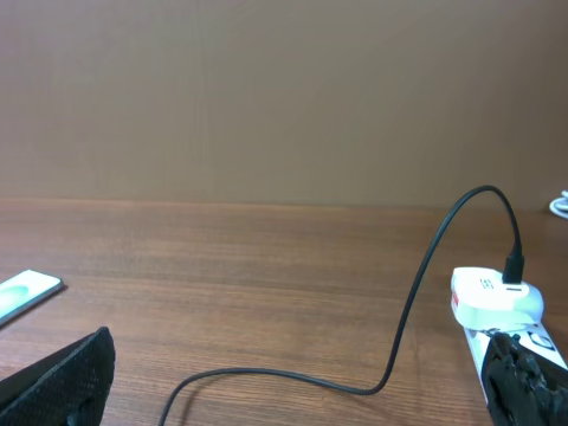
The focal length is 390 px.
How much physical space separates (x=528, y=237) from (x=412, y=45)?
0.997ft

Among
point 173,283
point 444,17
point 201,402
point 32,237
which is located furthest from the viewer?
point 32,237

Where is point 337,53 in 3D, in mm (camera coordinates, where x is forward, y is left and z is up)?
(530, -76, 222)

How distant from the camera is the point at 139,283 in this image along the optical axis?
17.83 inches

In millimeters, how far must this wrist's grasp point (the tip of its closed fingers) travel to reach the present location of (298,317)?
297

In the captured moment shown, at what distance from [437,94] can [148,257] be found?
453 millimetres

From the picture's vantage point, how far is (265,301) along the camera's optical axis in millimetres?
410

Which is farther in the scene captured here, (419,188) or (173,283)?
(419,188)

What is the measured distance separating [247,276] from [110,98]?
379mm

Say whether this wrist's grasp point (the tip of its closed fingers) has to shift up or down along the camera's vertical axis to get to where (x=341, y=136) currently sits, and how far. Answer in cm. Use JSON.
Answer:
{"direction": "up", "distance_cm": 15.0}

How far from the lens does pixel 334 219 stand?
22.80 inches

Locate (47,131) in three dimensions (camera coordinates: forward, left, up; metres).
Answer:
(0.658, 0.397, 0.137)

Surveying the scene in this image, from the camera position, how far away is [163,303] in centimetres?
41.5

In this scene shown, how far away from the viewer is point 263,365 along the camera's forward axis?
332 millimetres

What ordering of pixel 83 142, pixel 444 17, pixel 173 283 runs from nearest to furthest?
1. pixel 173 283
2. pixel 444 17
3. pixel 83 142

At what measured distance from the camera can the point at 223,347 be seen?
0.354 metres

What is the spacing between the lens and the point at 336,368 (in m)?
0.323

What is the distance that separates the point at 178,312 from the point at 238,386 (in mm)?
121

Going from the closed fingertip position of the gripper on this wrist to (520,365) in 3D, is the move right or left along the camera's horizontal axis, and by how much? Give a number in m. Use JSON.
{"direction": "right", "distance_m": 0.046}

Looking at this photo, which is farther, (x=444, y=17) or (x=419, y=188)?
(x=419, y=188)

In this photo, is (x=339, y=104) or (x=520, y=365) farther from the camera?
(x=339, y=104)

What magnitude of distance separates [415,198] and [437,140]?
0.317 feet

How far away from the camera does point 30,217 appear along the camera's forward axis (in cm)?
64.3

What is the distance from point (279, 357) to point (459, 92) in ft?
1.411

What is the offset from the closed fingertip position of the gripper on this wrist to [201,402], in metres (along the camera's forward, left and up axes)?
(0.205, 0.067, -0.113)

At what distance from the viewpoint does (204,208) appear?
63.9cm

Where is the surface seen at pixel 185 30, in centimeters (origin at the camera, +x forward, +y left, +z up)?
(54.9, 14.0, 26.1)
